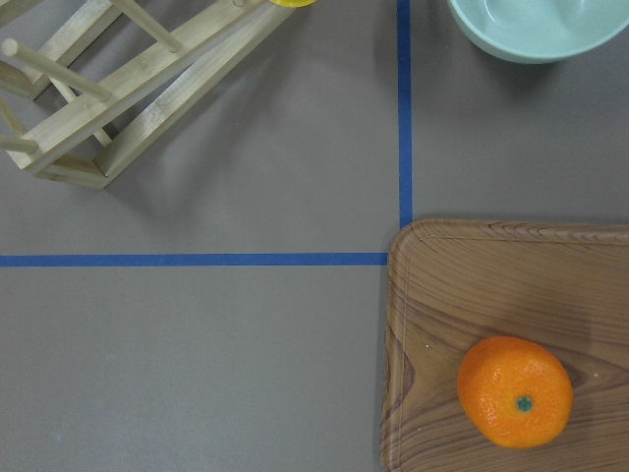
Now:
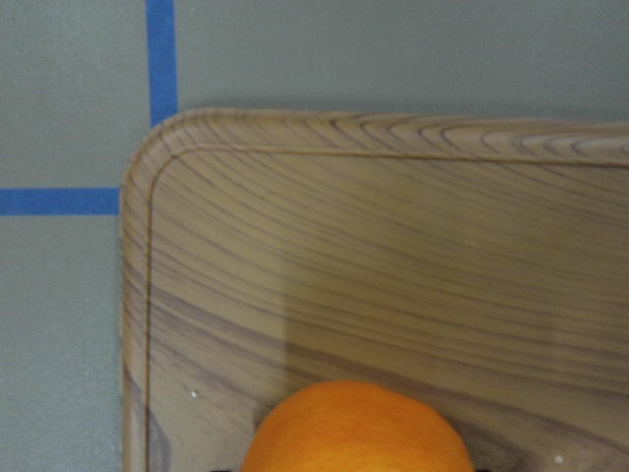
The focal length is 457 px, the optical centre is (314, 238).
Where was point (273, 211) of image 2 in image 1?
[464, 264]
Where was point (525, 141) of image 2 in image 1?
[574, 234]
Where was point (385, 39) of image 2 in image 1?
[509, 189]
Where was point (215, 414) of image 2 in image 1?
[436, 355]
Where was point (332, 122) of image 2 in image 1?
[489, 225]
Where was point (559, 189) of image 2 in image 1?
[589, 254]
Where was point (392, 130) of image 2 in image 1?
[516, 229]
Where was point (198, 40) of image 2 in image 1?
[423, 188]
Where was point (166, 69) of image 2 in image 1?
[408, 200]
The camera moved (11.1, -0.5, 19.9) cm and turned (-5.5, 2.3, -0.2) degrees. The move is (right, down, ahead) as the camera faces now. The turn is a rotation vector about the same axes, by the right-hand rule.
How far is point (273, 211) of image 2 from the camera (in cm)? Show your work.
Match in image 1: (464, 264)
Lens distortion: small
Corrected for the turn = (464, 264) rotated by (5.5, -2.3, 0.2) degrees = (444, 221)
Disparity in x = 444 - 273 = 171 px
Pixels from centre = 444 - 314 = 130 px
Depth = (focal length * move right - pixels from centre * move ahead) / disparity = (457 * 11.1 - 130 * 19.9) / 171 = (5072.7 - 2587) / 171 = 2485.7 / 171 = 14.5 cm
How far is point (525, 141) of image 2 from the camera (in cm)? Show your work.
Match in image 1: (574, 234)
Lens distortion: small
Corrected for the turn = (574, 234) rotated by (5.5, -2.3, 0.2) degrees = (552, 191)
Disparity in y = 191 - 141 = 50 px
Pixels from centre = 191 - 238 = -47 px
Depth = (focal length * move down - pixels from centre * move ahead) / disparity = (457 * (-0.5) - (-47) * 19.9) / 50 = (-228.5 - (-935.3)) / 50 = 706.8 / 50 = 14.1 cm
